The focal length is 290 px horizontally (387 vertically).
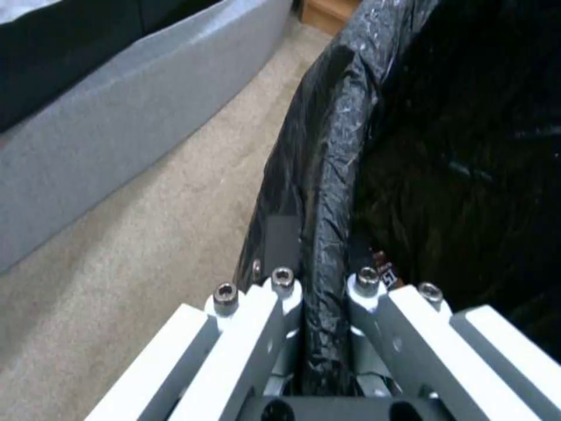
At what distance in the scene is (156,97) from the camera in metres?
0.512

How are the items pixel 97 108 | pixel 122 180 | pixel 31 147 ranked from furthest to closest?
1. pixel 122 180
2. pixel 97 108
3. pixel 31 147

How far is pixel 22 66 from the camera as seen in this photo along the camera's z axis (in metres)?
0.322

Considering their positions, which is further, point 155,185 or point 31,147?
point 155,185

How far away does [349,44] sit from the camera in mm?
129

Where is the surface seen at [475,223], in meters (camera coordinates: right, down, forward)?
(0.164, 0.009, 0.235)

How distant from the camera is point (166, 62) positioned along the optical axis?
0.497 m

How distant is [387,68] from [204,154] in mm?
545

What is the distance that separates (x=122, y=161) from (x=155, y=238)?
0.122m

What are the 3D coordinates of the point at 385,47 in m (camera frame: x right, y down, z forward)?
(0.050, -0.057, 0.132)

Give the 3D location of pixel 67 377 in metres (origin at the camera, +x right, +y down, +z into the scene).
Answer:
(-0.291, 0.172, 0.384)

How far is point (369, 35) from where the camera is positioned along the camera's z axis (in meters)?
0.131

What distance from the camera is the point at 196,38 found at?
0.536 meters

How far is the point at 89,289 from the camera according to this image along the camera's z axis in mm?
445

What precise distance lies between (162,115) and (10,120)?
0.234 metres

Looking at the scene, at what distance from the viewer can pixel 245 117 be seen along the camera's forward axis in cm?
71.4

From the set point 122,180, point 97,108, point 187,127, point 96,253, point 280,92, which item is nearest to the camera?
point 97,108

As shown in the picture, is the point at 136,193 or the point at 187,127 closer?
the point at 136,193

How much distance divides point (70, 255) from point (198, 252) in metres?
0.205

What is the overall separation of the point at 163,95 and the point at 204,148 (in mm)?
138

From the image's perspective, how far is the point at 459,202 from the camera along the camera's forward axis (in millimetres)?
239

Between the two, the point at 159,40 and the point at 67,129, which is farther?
the point at 159,40

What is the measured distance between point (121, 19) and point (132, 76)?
0.202 ft
